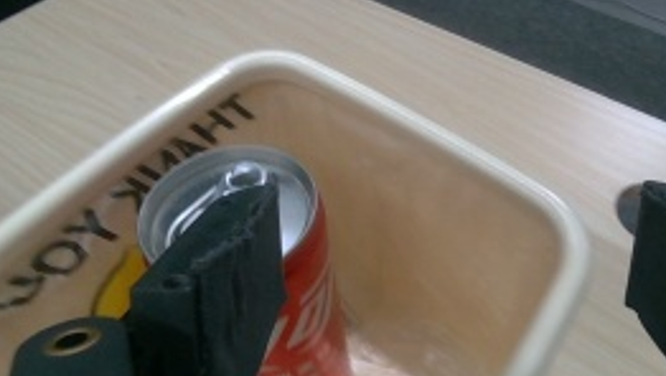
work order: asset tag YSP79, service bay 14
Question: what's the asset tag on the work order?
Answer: it's YSP79

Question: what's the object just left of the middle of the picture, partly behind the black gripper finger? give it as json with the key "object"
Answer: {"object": "drink can"}

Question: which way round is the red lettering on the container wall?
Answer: the lettering is black, not red, and it reads backwards.

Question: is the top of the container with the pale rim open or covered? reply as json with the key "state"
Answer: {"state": "open"}

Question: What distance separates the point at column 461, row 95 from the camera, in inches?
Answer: I'd say 16.2 inches.

